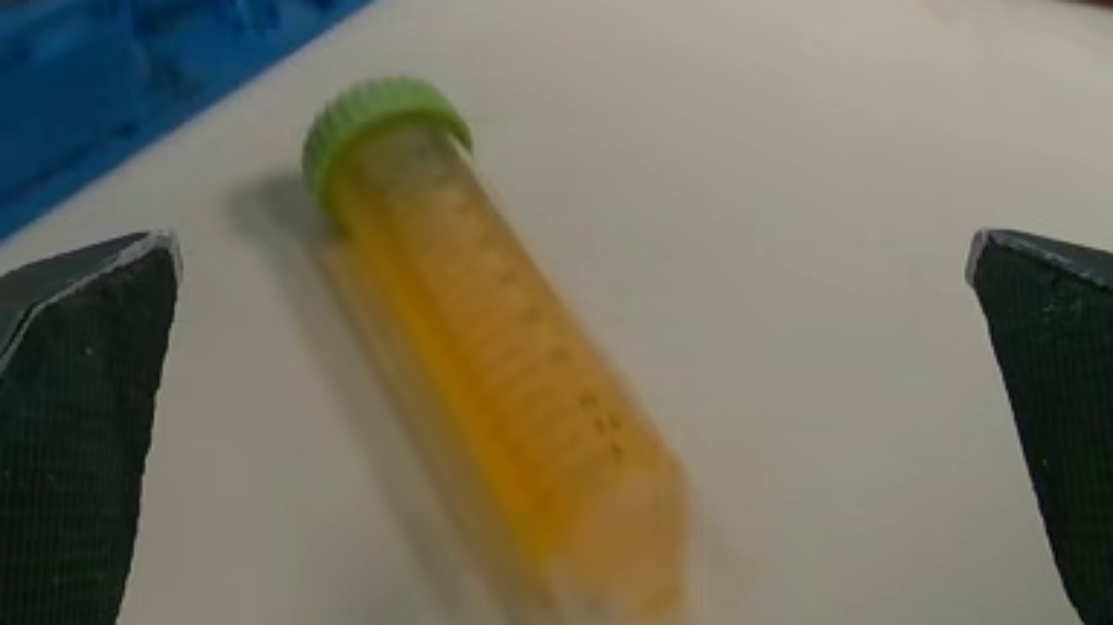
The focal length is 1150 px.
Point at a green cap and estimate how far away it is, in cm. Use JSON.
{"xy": [370, 109], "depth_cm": 23.0}
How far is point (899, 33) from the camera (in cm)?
30.8
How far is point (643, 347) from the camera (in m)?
0.21
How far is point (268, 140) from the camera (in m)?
0.25
